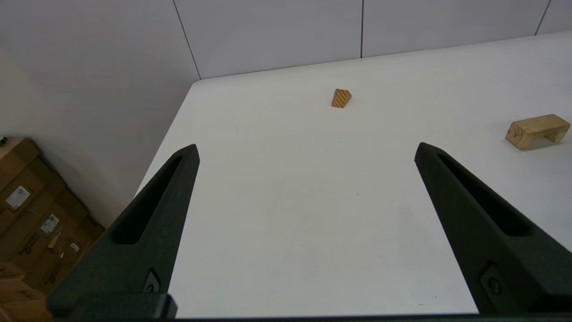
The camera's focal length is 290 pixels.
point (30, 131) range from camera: 88.6 cm
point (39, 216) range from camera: 92.8 cm
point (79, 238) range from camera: 110.1 cm
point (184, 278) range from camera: 31.7 cm
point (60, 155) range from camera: 94.9 cm
